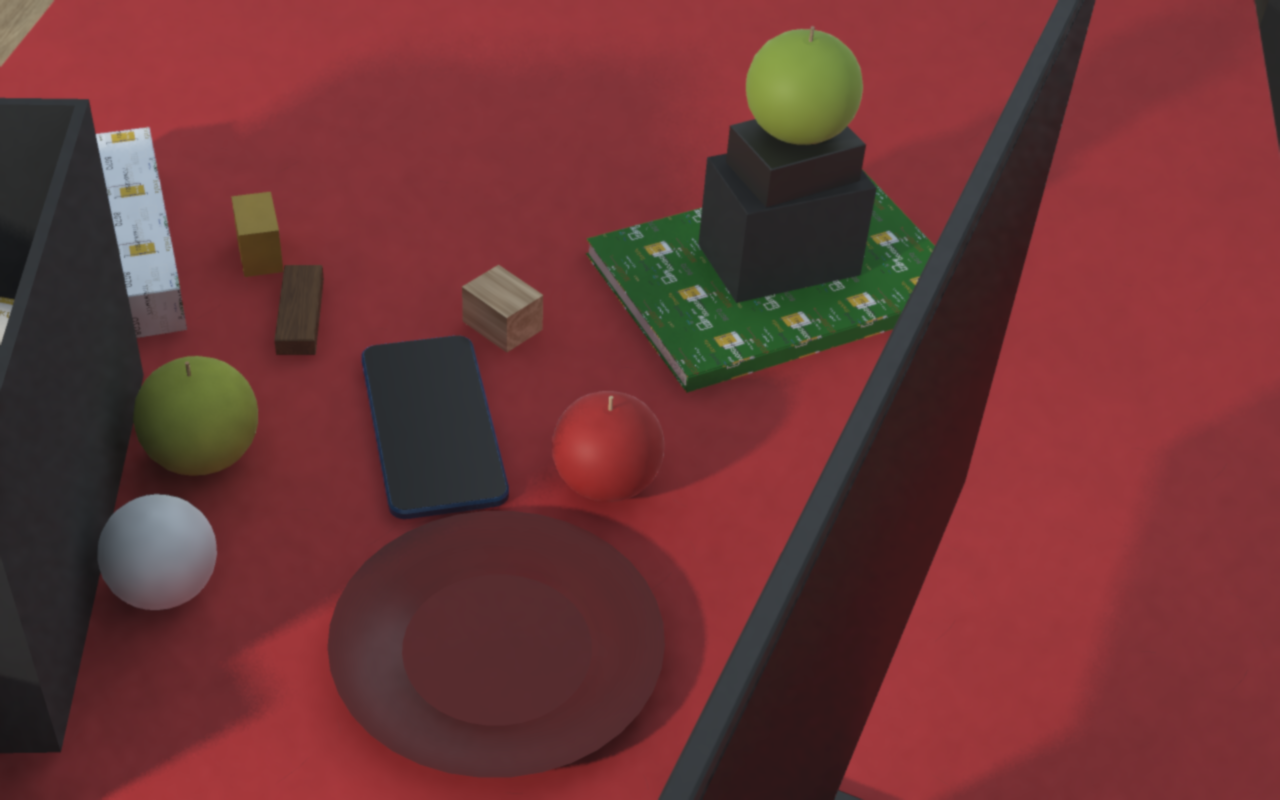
Please report the distance between the lens and the box at (142,231).
A. 1201 millimetres
B. 751 millimetres
A. 1201 millimetres

Which is the more faraway one, the block at (502,308) or the spot at (199,89)?
A. the spot at (199,89)
B. the block at (502,308)
A. the spot at (199,89)

So which is further, the spot at (722,141) or the phone at (433,427)?
A. the phone at (433,427)
B. the spot at (722,141)
B. the spot at (722,141)

If you measured from the camera, would the spot at (544,743) or the spot at (687,350) be closer?
A. the spot at (544,743)
B. the spot at (687,350)
A. the spot at (544,743)

Depth to the spot at (482,433), please.
A. 1120 millimetres
B. 5295 millimetres
C. 2435 millimetres
A. 1120 millimetres

How far away does the spot at (1067,241) sit from the point where this was shot?
A. 2298 millimetres
B. 1313 millimetres
B. 1313 millimetres

Give the 3D distance separating the box at (142,231) and the phone at (433,427).
A. 264 millimetres
B. 1041 millimetres
C. 2068 millimetres
D. 525 millimetres
A. 264 millimetres

Determine whether the spot at (543,615) is located at a distance greater than 2000 millimetres from the camera.
A. Yes
B. No
B. No

